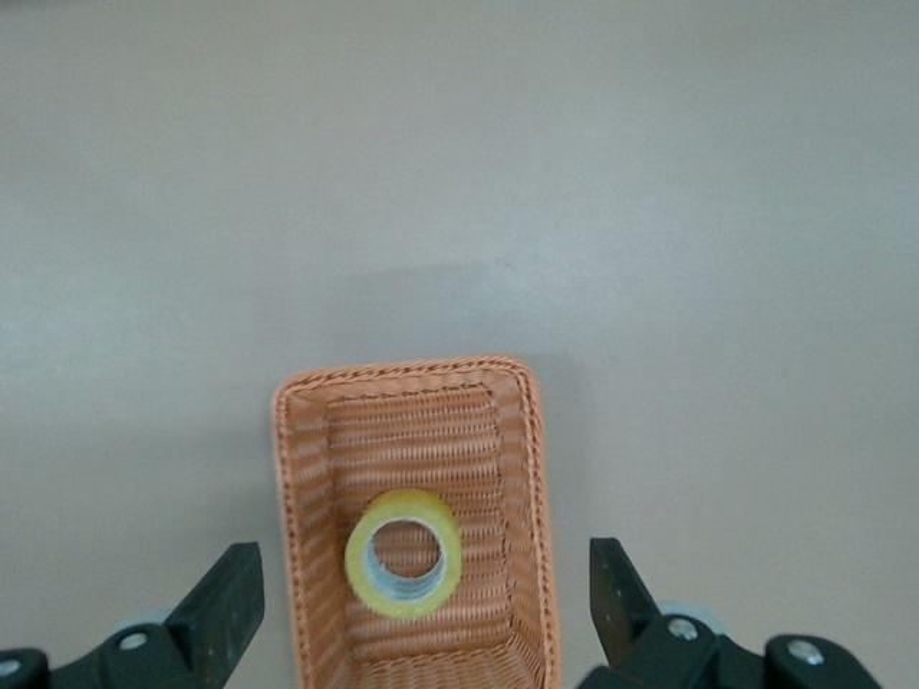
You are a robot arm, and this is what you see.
Operator: Give me the width of the tape, please. In centimetres, please. Just the number.
Robot: 10.8
Operator: How far apart, point to point, are the basket @ (445, 427) and the tape @ (391, 594) (centimetres)? Just the number.
Robot: 16.7
